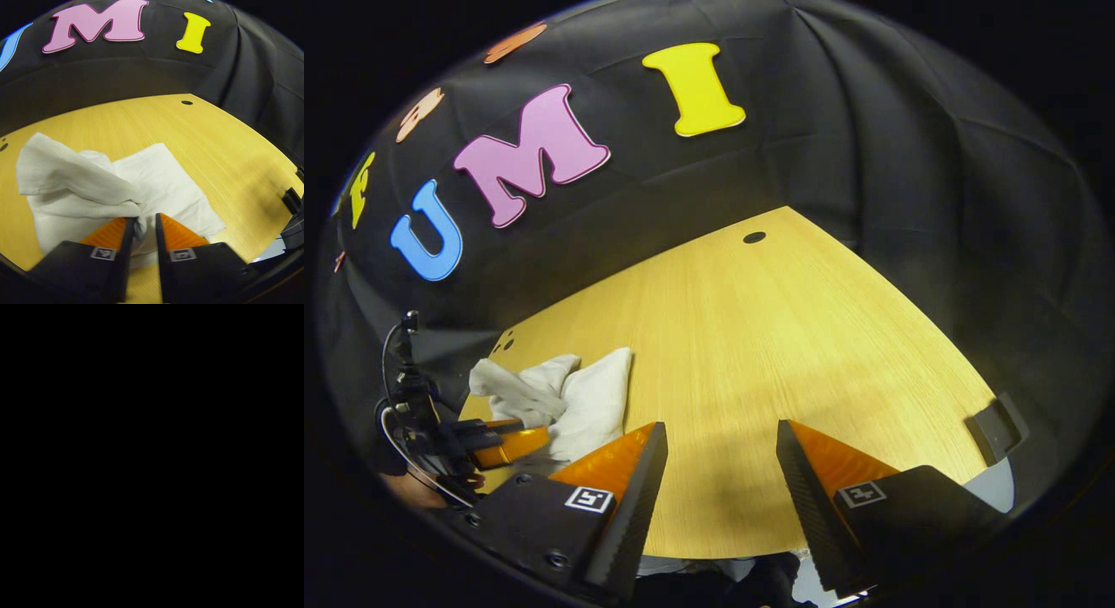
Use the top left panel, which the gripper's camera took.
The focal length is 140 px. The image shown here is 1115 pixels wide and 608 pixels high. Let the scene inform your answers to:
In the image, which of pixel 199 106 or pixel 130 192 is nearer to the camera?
pixel 130 192

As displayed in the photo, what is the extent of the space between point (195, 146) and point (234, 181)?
0.133m

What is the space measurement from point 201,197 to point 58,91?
0.580 meters

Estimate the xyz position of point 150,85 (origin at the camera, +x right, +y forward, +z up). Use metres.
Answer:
(-0.004, 0.539, 0.339)

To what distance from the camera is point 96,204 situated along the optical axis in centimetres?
15.0

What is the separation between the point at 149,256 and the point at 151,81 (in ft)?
2.122

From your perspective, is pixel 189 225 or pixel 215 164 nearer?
pixel 189 225

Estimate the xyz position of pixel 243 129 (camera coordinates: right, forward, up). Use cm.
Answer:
(32.8, 40.1, 9.3)

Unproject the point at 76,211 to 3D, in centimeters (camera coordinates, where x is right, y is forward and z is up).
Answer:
(-9.9, 14.2, -8.9)

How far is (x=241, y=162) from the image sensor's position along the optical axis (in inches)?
10.77

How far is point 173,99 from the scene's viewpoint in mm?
580

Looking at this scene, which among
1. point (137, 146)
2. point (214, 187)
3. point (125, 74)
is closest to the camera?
point (214, 187)

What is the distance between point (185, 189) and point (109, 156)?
0.580ft

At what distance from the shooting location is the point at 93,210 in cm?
14.6

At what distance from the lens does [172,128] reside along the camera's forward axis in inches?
14.94

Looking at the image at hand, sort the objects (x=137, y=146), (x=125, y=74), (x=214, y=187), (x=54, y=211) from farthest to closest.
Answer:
(x=125, y=74) > (x=137, y=146) > (x=214, y=187) > (x=54, y=211)

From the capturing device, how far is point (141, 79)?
0.498m

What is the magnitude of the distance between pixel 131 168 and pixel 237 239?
245 mm

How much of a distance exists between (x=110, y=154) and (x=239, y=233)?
0.316 metres

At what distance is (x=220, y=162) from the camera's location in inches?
10.80

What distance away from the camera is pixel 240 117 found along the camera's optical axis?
56.1cm

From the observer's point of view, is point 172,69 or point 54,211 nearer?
point 54,211

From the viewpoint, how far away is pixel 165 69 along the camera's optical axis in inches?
19.45
